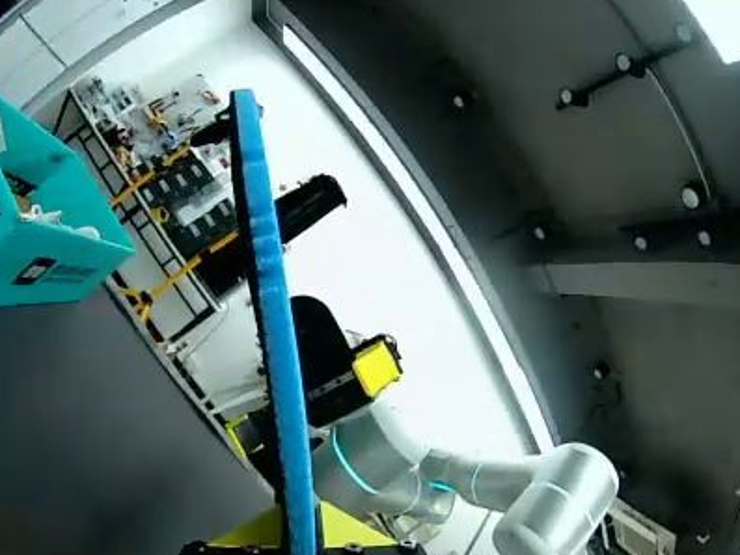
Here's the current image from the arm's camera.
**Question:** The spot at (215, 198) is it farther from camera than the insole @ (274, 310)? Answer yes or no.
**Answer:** Yes

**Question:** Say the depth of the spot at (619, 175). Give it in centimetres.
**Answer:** 214.0 cm

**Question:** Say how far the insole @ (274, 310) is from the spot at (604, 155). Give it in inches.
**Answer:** 108.0 in

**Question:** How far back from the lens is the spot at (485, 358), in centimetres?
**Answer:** 370.2 cm

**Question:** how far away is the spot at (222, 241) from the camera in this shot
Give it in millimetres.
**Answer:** 2371 mm

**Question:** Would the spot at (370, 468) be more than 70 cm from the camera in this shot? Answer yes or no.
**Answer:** No

